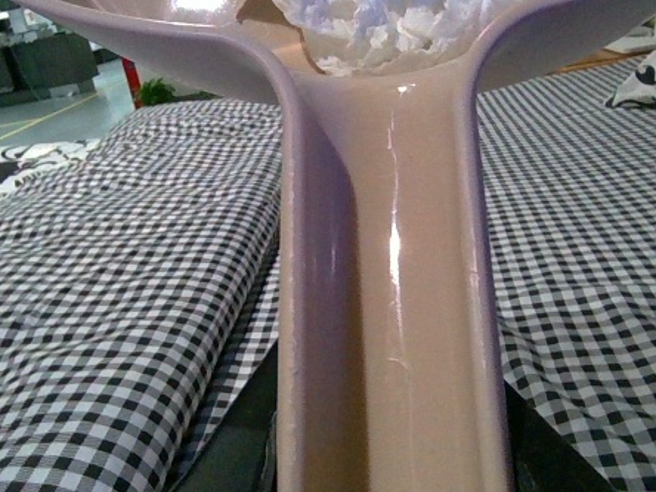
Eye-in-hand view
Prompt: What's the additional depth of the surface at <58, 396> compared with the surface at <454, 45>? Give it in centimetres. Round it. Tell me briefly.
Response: by 35 cm

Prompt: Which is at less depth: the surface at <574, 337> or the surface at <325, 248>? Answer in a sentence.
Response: The surface at <325, 248> is closer to the camera.

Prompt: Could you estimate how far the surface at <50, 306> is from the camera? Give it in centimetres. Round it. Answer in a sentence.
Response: It's 62 cm away.

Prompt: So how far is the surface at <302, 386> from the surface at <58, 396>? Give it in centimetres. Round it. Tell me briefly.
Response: Straight line: 46 cm.

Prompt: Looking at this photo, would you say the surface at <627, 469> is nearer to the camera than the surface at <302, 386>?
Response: nope

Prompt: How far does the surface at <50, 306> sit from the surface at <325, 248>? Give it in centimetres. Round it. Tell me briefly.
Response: Estimated: 61 cm.

